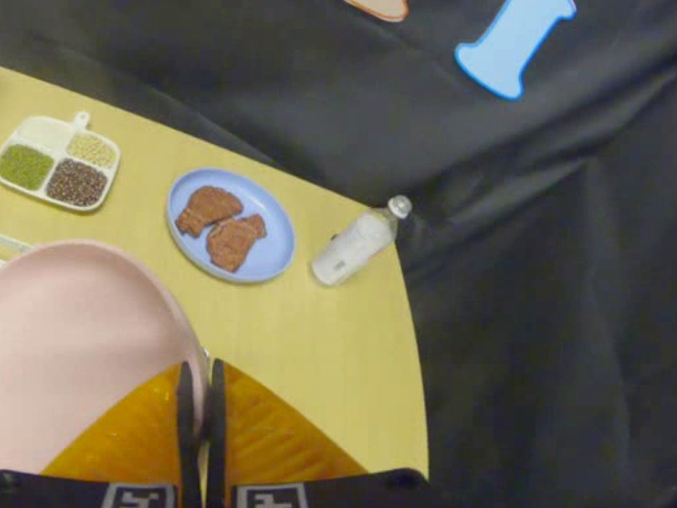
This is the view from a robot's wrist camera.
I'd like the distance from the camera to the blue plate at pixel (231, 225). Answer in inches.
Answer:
Roughly 24.3 inches from the viewpoint.
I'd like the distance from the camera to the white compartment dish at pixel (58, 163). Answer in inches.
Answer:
Maybe 19.3 inches.
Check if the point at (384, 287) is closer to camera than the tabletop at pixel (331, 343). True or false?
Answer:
False.
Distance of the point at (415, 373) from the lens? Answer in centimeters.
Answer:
71.5 centimeters from the camera.
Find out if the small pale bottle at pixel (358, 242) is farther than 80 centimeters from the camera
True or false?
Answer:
False.
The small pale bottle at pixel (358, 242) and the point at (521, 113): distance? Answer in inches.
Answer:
Approximately 20.2 inches.
